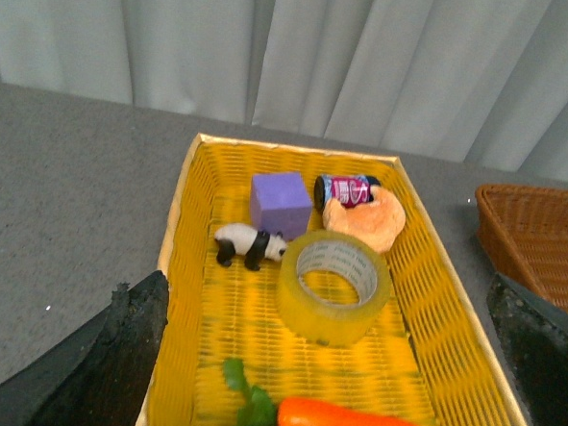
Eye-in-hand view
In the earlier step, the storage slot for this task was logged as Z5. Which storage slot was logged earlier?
Z5
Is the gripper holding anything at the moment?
No, nothing
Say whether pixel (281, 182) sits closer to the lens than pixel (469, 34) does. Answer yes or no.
Yes
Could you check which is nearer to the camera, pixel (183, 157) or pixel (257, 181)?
Pixel (257, 181)
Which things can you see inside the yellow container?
There is a purple block, a toy panda, a roll of tape, a toy carrot with a green top, a small dark cylinder with a pink label, and a soft orange item.
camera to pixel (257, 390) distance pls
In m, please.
~0.280 m
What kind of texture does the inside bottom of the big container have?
It is covered in fine ridges or a woven-looking grid.
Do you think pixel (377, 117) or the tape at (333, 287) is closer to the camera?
The tape at (333, 287)
